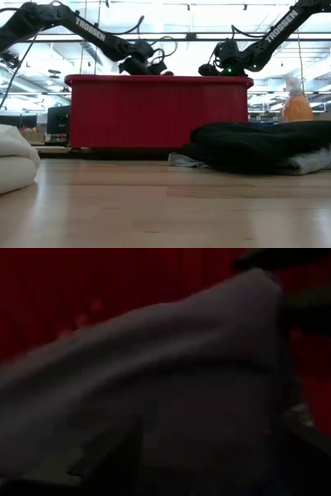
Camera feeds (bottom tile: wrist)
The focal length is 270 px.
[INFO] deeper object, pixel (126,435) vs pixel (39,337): pixel (39,337)
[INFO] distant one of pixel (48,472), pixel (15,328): pixel (15,328)
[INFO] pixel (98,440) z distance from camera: 0.08 m
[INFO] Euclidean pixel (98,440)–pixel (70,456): 0.01 m
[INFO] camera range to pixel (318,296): 0.13 m
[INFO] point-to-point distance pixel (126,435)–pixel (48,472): 0.03 m
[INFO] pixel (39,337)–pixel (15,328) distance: 0.03 m
